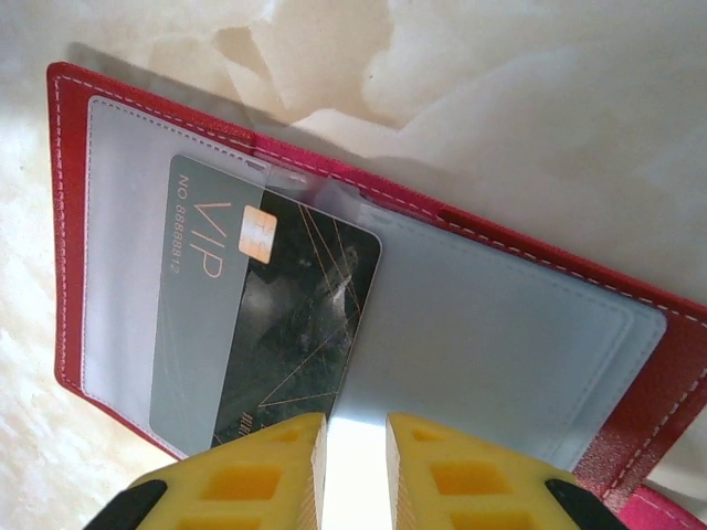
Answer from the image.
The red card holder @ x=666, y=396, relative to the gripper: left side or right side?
right

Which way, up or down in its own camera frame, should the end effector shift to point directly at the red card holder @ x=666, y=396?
up

